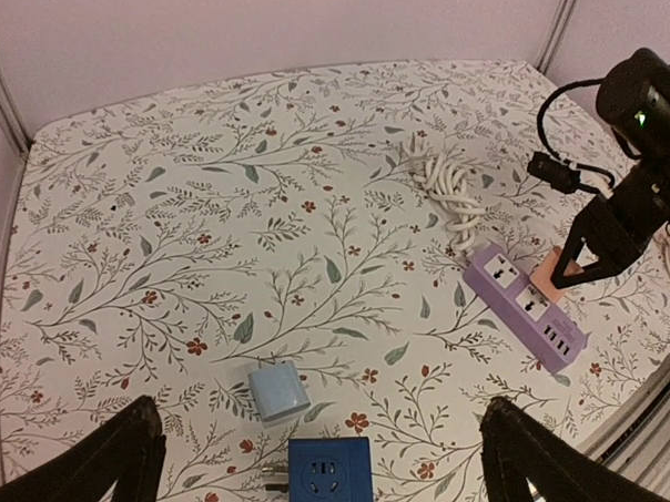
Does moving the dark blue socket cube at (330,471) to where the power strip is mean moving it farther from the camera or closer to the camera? Farther.
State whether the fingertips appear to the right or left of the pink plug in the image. Left.
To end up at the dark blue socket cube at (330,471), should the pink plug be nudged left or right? Left.
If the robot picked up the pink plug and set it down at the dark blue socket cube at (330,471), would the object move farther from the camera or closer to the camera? Closer.
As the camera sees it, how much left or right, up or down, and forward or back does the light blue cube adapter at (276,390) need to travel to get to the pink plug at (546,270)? Right by 26.6cm, then up by 9.1cm, then forward by 4.6cm.
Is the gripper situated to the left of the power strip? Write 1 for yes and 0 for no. 1
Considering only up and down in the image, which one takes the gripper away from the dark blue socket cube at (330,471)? Up.
